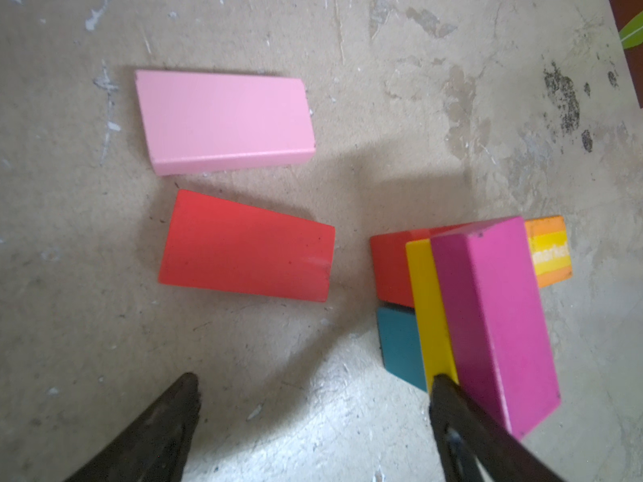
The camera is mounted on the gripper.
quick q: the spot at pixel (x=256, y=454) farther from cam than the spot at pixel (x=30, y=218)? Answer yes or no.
Yes.

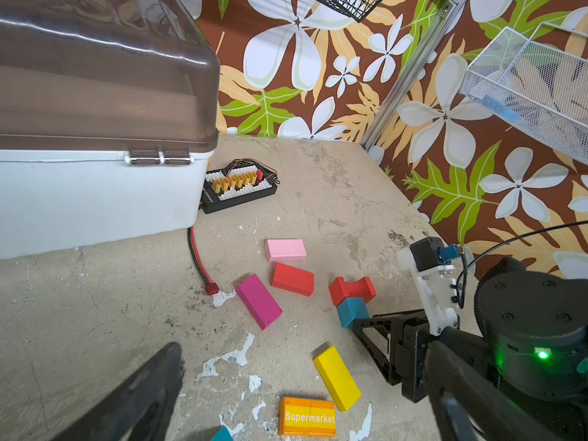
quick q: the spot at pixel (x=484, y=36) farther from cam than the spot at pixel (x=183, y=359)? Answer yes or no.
Yes.

